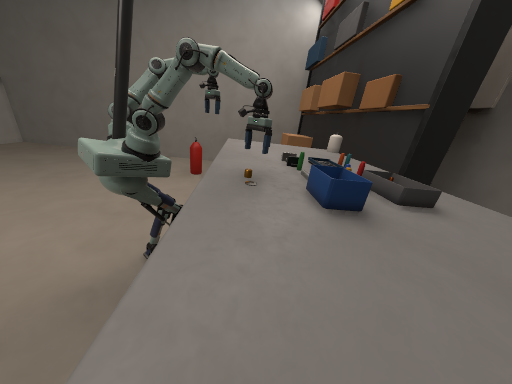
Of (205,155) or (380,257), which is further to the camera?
(205,155)

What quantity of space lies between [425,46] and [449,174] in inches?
44.04

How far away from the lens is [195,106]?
3736 mm

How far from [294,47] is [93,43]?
367.2 cm

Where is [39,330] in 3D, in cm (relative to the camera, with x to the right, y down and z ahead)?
(-99.0, 63.4, 82.4)

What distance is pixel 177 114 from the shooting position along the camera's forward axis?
148.38 inches

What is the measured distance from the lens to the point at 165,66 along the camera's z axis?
3.273 feet

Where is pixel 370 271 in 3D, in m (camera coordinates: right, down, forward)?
(0.188, 0.131, 0.296)

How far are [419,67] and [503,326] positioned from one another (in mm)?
1674

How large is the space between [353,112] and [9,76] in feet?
19.39

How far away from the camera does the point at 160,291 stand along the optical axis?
22.0cm

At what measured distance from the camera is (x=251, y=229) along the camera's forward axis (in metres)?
0.37

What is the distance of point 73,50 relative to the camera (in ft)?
10.68

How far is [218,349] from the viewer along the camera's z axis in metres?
0.17

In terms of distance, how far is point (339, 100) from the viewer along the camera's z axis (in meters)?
1.97

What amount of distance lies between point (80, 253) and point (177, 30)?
3900 mm

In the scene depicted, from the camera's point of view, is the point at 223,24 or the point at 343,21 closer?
the point at 343,21

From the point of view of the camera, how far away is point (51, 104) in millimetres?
3543

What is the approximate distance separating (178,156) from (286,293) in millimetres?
4360

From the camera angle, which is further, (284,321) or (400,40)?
(400,40)

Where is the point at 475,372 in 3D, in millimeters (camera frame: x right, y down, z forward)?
(221, 181, 181)

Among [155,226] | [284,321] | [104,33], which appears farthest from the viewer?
[104,33]

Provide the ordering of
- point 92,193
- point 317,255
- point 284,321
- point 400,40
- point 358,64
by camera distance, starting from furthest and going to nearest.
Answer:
1. point 92,193
2. point 358,64
3. point 400,40
4. point 317,255
5. point 284,321
